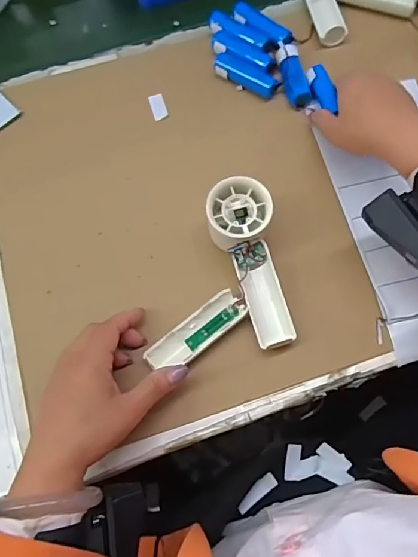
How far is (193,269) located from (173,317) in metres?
0.050

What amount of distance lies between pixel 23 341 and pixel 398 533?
1.121 ft

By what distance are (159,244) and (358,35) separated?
337 millimetres

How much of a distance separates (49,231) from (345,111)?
306mm

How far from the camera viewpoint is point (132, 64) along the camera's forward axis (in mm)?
549

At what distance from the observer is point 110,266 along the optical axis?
462 mm

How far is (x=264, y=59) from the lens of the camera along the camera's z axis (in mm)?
517

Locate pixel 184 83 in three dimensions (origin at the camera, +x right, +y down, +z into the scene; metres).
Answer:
(-0.027, -0.219, 0.534)

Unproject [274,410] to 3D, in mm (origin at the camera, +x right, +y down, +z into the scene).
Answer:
(57, 114, 402)

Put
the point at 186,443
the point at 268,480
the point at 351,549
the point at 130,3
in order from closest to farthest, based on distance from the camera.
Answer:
the point at 351,549 → the point at 186,443 → the point at 268,480 → the point at 130,3

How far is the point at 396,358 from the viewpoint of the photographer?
1.338 ft

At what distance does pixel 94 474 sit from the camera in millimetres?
386

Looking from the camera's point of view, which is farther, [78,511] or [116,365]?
[116,365]

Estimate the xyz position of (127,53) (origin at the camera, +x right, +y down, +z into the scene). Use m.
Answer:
(-0.094, -0.262, 0.560)

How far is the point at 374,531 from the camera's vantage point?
0.779 ft

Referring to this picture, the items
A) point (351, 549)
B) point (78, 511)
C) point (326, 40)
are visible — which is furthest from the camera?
point (326, 40)

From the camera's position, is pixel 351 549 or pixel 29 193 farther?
pixel 29 193

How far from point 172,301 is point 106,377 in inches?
4.20

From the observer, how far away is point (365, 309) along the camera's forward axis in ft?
1.387

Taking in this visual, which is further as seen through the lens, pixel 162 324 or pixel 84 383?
pixel 162 324

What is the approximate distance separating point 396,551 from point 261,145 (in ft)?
1.307

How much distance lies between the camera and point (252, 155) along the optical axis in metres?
0.507

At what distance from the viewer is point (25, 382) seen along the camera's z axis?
0.423m
